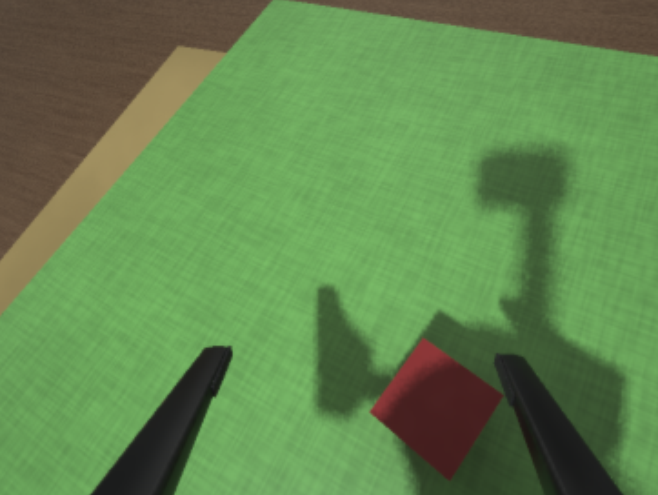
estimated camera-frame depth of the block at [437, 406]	13.9 cm
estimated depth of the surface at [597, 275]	17.8 cm
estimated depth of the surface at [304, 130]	26.1 cm
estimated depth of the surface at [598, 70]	23.1 cm
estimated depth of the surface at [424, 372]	14.5 cm
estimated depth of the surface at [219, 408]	19.1 cm
